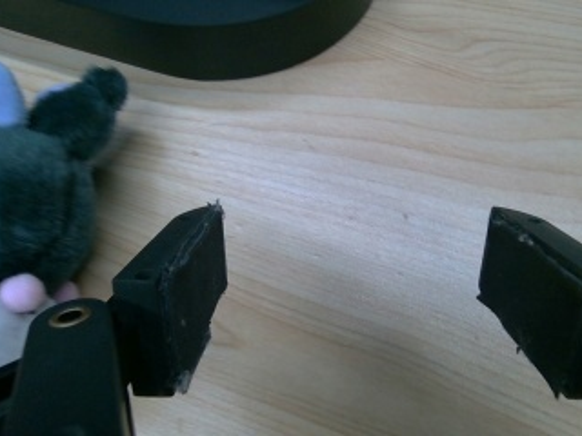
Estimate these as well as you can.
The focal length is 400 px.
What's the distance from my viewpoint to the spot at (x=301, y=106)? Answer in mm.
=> 168
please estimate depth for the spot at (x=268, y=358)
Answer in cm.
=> 13.0
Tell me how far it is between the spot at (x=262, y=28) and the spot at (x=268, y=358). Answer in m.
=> 0.121
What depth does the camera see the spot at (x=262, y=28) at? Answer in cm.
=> 15.3
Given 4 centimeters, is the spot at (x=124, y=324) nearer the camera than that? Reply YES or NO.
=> NO
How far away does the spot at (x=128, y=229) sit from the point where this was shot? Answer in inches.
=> 6.0
